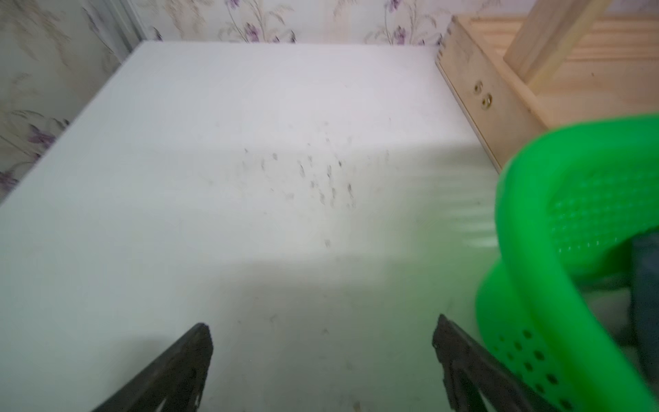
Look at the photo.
Question: In the image from the wrist camera, what shift lines the gripper up on the wooden rack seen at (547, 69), in inches?
Answer: 7.1 in to the right; 3.7 in up.

Question: Tell me the along-axis distance from the gripper's tips to the wooden rack. Use inches.
Answer: Around 5.9 in.

